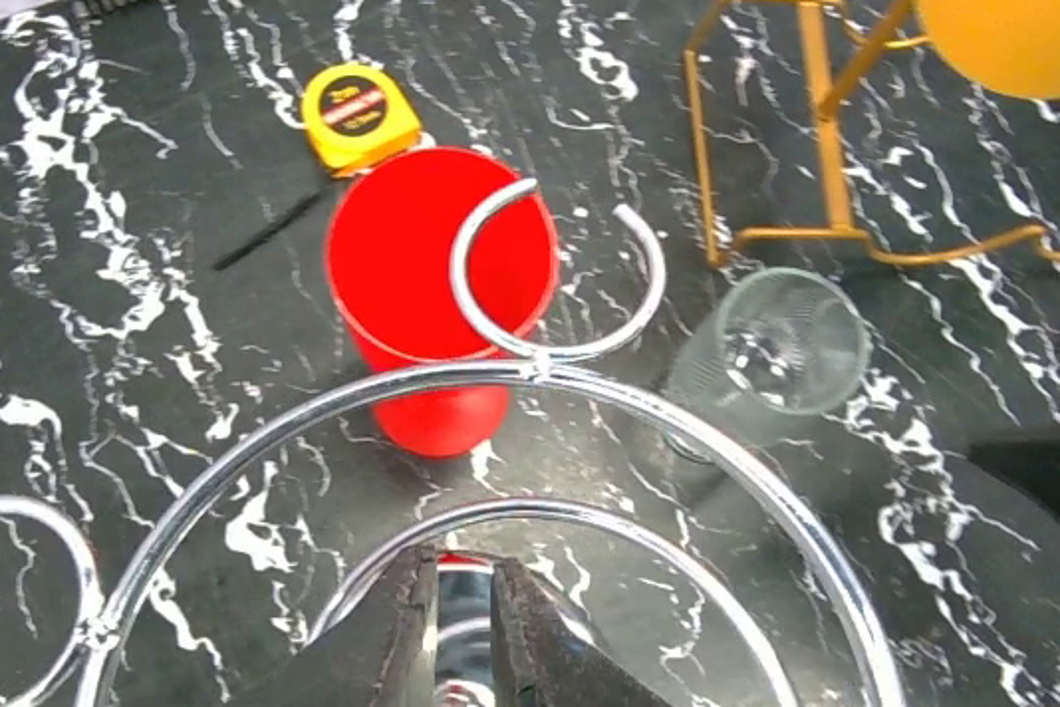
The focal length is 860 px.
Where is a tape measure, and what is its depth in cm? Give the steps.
Pixel: (358, 116)
Opposite edges: (308, 138), (399, 92)
Size in pixels = sqrt((399 - 308)**2 + (138 - 92)**2) = 102 px
Physical size ~ 5.8 cm
Depth = focal length * physical size / size in pixels = 860 * 5.8 / 102 = 48.9 cm
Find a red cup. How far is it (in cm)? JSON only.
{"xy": [405, 205], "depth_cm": 32.9}
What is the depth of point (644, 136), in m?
0.514
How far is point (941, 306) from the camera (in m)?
0.503
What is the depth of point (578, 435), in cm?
46.9
